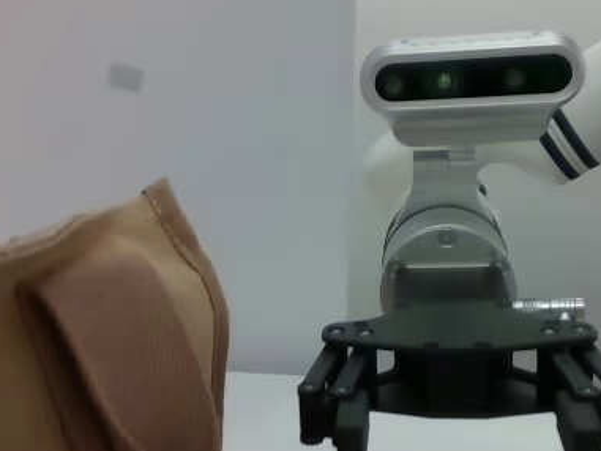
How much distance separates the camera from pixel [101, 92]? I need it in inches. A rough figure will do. The depth is 36 inches.
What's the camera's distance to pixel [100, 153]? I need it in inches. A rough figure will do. The camera is 37 inches from pixel [100, 153].
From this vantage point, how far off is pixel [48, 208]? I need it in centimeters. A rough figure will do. It's 94 centimeters away.
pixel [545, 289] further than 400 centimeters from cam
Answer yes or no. no
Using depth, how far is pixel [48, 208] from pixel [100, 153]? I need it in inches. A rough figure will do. It's about 3 inches.
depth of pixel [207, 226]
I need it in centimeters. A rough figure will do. 94 centimeters from the camera.
